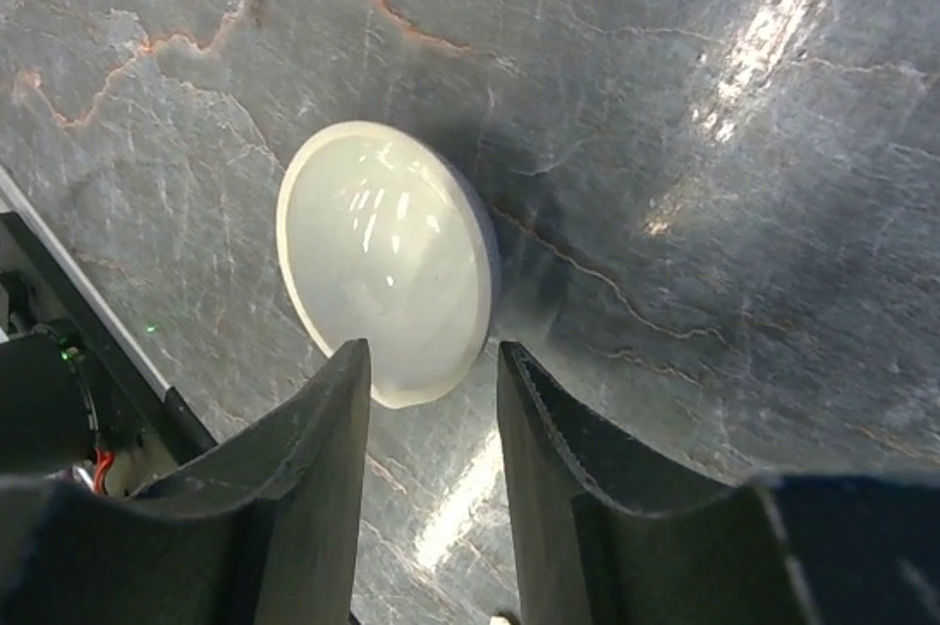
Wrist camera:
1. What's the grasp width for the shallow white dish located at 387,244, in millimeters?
63 mm
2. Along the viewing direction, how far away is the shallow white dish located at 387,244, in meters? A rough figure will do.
0.15 m
